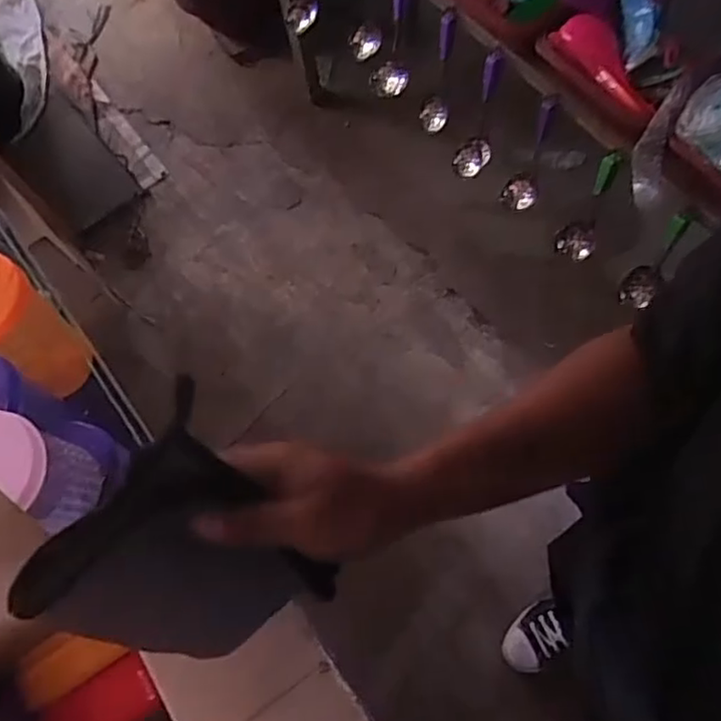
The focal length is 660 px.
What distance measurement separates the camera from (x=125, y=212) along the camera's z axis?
176.2 cm

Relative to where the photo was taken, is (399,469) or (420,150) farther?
(420,150)

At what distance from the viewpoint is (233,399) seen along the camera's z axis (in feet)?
4.898

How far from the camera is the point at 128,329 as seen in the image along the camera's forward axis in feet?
5.254

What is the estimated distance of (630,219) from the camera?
1.379 meters

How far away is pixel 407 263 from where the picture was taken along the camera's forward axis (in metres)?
1.634

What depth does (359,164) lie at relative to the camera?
69.04 inches

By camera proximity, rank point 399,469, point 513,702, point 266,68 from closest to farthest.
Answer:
point 399,469 → point 513,702 → point 266,68

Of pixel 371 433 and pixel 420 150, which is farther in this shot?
pixel 420 150

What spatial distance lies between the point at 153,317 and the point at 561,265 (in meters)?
0.989

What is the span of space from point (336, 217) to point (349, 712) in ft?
4.626

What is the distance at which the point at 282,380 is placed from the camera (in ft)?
4.946

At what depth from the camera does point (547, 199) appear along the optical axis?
5.431 ft

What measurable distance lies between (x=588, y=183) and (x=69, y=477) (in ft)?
4.637

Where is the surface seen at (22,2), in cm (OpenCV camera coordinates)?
(-109.3, -115.9, 211.8)

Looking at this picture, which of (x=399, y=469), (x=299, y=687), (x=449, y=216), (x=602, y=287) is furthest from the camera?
(x=449, y=216)

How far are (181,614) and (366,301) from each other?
4.161ft

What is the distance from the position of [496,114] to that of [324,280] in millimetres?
587

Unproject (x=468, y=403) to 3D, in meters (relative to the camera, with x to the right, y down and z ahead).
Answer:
(0.247, 0.097, 1.495)

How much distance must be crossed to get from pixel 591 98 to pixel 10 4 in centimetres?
203.9

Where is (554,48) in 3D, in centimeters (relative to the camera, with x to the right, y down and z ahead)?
(26.8, -43.2, 90.1)

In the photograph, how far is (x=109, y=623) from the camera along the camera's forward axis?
0.368 m
